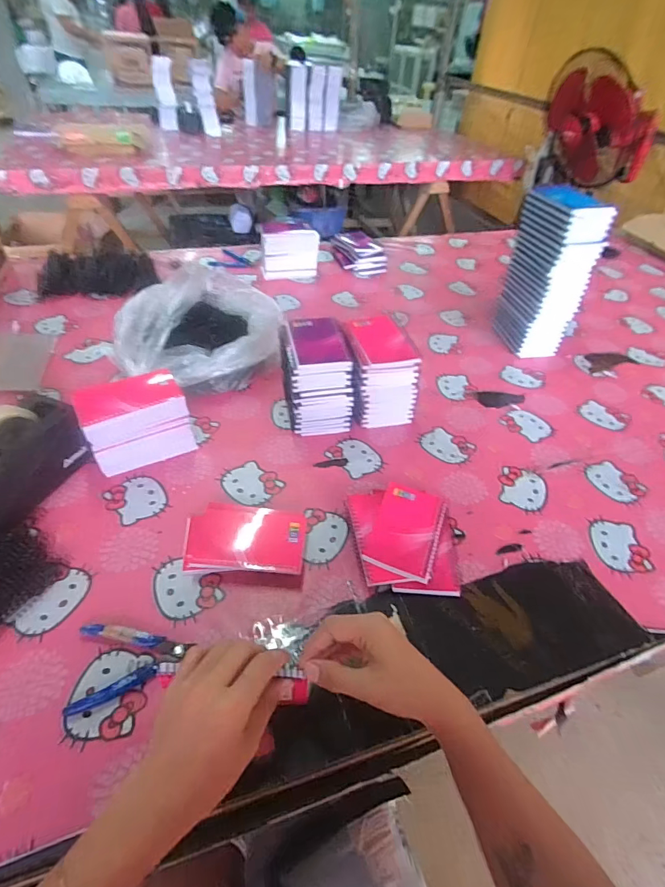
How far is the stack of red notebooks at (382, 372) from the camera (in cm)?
72.0
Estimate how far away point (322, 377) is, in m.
0.65
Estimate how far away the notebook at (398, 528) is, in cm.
55.7
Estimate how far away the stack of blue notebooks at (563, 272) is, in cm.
86.0
